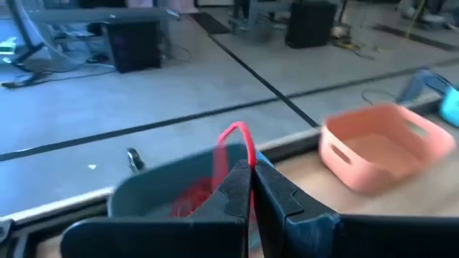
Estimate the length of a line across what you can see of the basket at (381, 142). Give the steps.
Physical span ≈ 16.3 cm
Edges: (324, 163), (440, 128)
Span in the image = √((440 − 324)² + (163 − 128)²) = 121 px
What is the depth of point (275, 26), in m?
3.731
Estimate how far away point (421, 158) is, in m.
0.327
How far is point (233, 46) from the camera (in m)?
3.269
